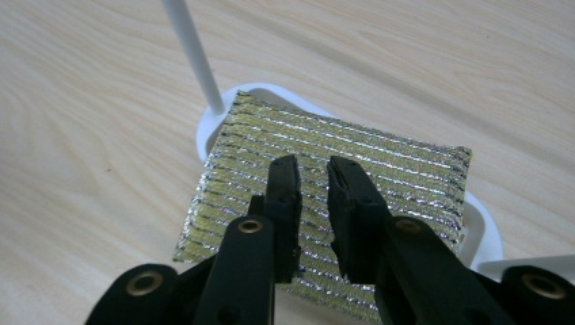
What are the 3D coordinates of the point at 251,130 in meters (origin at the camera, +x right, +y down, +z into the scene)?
(-0.018, -0.016, 0.147)

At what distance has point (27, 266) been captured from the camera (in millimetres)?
165

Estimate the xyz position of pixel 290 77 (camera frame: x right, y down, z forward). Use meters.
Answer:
(0.003, -0.059, 0.205)

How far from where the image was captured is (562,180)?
6.85 inches

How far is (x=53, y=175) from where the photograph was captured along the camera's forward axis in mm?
184

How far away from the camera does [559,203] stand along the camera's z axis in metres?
0.169

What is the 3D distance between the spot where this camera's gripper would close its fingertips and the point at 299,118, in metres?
0.039

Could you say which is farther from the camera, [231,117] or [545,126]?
[545,126]

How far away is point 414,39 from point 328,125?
0.132 metres

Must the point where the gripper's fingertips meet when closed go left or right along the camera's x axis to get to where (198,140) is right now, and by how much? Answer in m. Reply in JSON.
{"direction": "left", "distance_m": 0.057}

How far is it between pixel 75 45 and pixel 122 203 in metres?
0.136

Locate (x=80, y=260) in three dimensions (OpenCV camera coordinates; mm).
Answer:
(-117, 56, 165)

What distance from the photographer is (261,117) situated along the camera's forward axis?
0.149 metres

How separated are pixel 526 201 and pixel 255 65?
0.623ft

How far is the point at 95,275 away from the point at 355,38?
0.226 metres

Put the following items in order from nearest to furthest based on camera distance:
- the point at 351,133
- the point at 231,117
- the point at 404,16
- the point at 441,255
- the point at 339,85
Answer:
the point at 441,255 < the point at 351,133 < the point at 231,117 < the point at 339,85 < the point at 404,16

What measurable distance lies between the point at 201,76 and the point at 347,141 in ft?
0.238

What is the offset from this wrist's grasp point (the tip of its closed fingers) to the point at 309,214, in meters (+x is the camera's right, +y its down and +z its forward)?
(0.000, 0.014, 0.003)

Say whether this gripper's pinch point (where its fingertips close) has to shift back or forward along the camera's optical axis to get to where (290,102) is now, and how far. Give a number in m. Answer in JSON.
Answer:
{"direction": "forward", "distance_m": 0.057}

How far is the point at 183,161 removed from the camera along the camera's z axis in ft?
0.606

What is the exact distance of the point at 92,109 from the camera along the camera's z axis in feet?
0.656

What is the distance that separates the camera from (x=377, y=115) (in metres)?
0.193

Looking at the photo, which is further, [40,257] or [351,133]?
[40,257]

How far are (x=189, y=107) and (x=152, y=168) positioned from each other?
0.047 meters

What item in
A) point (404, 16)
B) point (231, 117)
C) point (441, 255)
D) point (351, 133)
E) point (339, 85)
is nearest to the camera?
point (441, 255)

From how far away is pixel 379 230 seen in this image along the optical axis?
0.249 feet
